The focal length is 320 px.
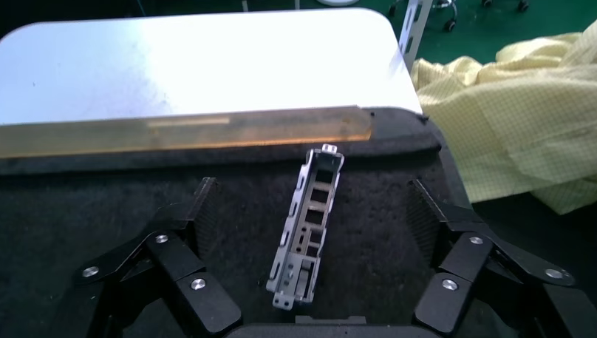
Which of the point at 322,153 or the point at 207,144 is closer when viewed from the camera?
the point at 322,153

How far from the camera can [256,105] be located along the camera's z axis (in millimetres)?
378

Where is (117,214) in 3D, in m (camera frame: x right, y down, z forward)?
(-0.159, 0.040, 0.280)

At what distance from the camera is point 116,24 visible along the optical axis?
48.2 cm

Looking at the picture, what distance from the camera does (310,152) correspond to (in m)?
0.29

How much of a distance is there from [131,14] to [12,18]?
1.656 feet

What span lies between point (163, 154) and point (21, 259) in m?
0.14

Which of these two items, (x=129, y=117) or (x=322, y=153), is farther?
(x=129, y=117)

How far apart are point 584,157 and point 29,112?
0.61 meters

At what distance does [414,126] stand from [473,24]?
195.9 centimetres

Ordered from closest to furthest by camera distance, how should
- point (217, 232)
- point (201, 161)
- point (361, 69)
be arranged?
point (217, 232) → point (201, 161) → point (361, 69)

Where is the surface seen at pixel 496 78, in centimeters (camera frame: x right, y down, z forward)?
(26.6, -12.2, 43.2)

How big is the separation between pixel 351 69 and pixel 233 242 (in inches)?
10.85

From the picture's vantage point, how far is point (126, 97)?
0.39 metres

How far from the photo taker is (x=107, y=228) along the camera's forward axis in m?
0.27

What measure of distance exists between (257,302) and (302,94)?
24.6cm

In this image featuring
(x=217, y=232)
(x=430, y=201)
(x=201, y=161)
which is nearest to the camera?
(x=430, y=201)

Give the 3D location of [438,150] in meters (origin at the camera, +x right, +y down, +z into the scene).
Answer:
(0.134, -0.018, 0.309)

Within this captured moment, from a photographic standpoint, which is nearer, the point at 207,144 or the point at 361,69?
the point at 207,144

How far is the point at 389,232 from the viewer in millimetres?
272

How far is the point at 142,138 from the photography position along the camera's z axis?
32.8 centimetres

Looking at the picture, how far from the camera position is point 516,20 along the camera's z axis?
1.91m

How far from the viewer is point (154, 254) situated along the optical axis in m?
0.10
